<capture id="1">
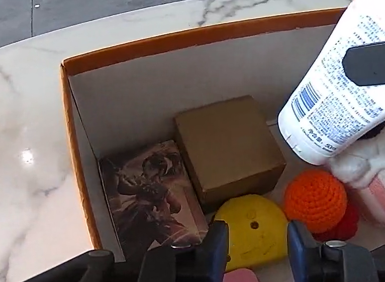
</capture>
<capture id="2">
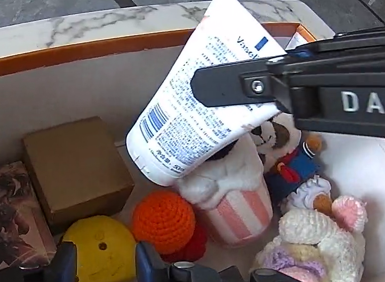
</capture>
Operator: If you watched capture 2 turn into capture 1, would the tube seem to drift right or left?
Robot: right
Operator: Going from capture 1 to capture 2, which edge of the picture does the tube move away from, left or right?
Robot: right
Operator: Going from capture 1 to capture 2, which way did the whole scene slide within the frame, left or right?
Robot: left
